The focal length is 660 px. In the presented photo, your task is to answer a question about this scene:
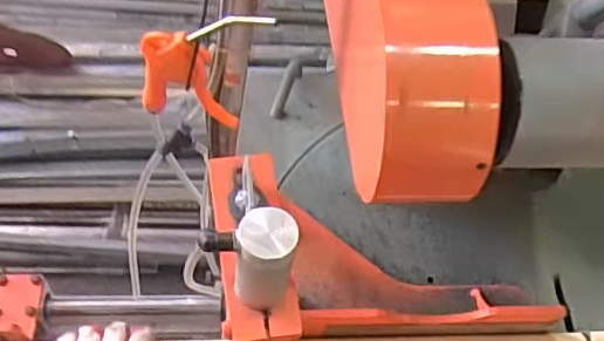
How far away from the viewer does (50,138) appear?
1.433 m

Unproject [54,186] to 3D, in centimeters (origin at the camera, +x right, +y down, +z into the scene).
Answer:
(-54.4, 3.6, 143.9)

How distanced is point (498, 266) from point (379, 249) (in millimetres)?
138

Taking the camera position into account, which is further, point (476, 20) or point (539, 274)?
point (539, 274)

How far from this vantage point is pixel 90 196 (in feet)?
4.740

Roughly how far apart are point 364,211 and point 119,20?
1.079m

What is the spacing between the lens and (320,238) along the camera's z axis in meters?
0.739

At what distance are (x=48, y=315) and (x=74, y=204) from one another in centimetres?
77.5

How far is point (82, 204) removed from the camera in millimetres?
1446

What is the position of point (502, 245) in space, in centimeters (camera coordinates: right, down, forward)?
(23.5, 8.8, 77.0)

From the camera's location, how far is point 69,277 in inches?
54.51

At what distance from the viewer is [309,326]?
0.627 metres

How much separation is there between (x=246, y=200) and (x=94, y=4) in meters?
1.320

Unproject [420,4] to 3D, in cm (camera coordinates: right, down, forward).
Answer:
(6.6, -9.3, 36.9)

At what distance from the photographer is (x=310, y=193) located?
30.45 inches

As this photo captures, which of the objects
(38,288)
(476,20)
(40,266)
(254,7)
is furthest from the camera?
(254,7)

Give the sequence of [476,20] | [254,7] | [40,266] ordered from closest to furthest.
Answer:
[476,20] → [40,266] → [254,7]

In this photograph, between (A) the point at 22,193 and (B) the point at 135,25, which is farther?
(B) the point at 135,25

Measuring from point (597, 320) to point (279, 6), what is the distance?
113.4 centimetres

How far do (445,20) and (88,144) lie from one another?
47.50 inches

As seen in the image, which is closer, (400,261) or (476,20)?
(476,20)

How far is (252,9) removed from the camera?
1597 mm

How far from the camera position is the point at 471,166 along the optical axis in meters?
0.370
